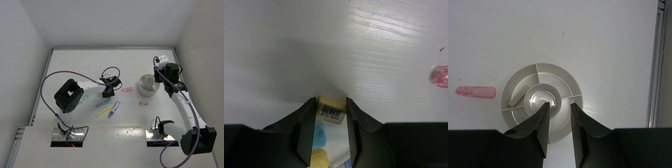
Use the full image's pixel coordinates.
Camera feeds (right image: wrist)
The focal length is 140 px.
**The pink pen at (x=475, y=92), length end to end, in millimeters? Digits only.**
90

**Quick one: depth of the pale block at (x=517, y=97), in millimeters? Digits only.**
255

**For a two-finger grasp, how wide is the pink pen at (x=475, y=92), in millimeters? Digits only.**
25

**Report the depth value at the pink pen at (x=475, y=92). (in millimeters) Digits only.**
313

